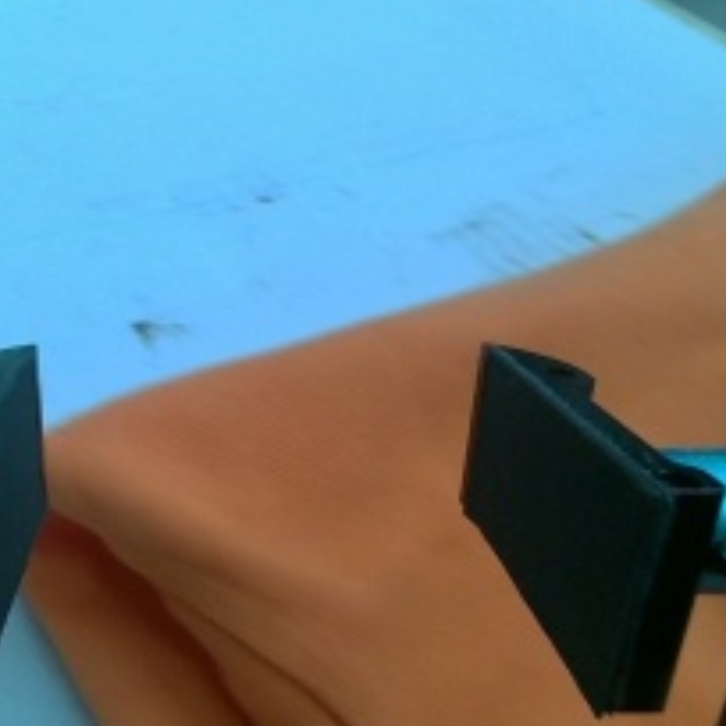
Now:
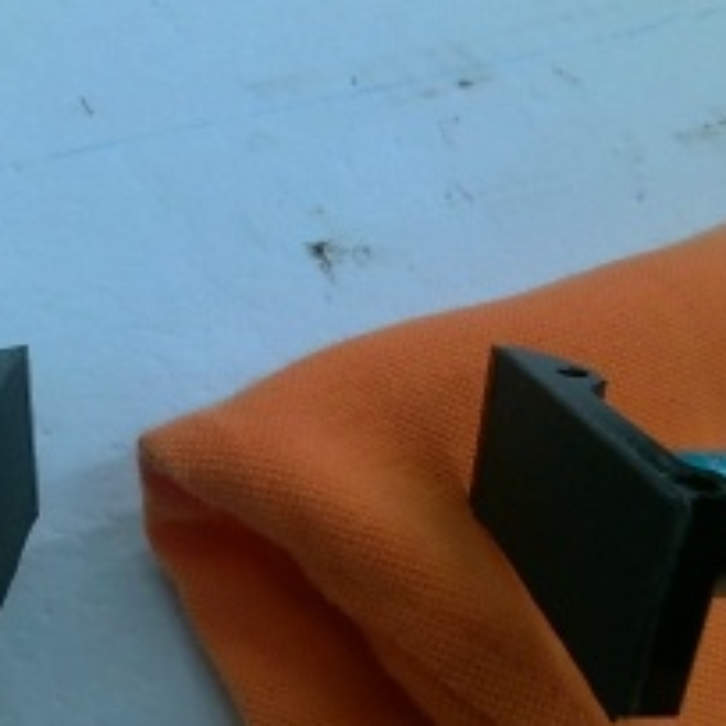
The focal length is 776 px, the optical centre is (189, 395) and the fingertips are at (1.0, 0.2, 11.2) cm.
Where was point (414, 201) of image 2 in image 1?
[221, 288]
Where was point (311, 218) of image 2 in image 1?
[136, 304]
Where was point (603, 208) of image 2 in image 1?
[371, 289]
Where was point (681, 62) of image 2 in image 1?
[438, 181]
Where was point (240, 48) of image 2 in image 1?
[83, 174]
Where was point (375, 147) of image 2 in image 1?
[190, 249]
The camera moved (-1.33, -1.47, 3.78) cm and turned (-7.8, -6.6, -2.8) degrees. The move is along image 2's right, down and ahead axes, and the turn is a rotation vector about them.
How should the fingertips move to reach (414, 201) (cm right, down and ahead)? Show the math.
Match in image 1: (221, 288)
Lens distortion: small
Corrected for the turn = (221, 288) rotated by (7.8, 6.6, 2.8) degrees = (322, 180)
Disparity in x = 322 - 414 = -92 px
Pixels from centre = 322 - 189 = 133 px
Depth = (focal length × move right - pixels from centre × move ahead) / disparity = (776 × (-1.33) - 133 × 3.78) / (-92) = (-1032.08 - 502.74) / (-92) = -1534.82 / (-92) = 16.7 cm
Right of the camera = (x - centre x) × depth / focal length = (414 - 189) × 16.7 / 776 = 4.8 cm
Down from the camera = (y - centre y) × depth / focal length = (201 - 395) × 16.7 / 776 = -4.2 cm
Offset = (right, down, depth) - fingertips = (4.8, -4.2, 16.7) - (1.0, 0.2, 11.2) = (3.8, -4.4, 5.5) cm
Is that point where the fingertips would close? no
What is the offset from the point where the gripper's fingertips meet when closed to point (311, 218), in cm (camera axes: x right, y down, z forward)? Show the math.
Match in image 1: (136, 304)
Lens distortion: small
Corrected for the turn = (136, 304) rotated by (7.8, 6.6, 2.8) degrees = (233, 194)
Disparity in x = 233 - 311 = -78 px
Pixels from centre = 233 - 189 = 44 px
Depth = (focal length × move right - pixels from centre × move ahead) / disparity = (776 × (-1.33) - 44 × 3.78) / (-78) = (-1032.08 - 166.32) / (-78) = -1198.4 / (-78) = 15.4 cm
Right of the camera = (x - centre x) × depth / focal length = (311 - 189) × 15.4 / 776 = 2.4 cm
Down from the camera = (y - centre y) × depth / focal length = (218 - 395) × 15.4 / 776 = -3.5 cm
Offset = (right, down, depth) - fingertips = (2.4, -3.5, 15.4) - (1.0, 0.2, 11.2) = (1.4, -3.7, 4.2) cm
Is that point where the fingertips would close? no
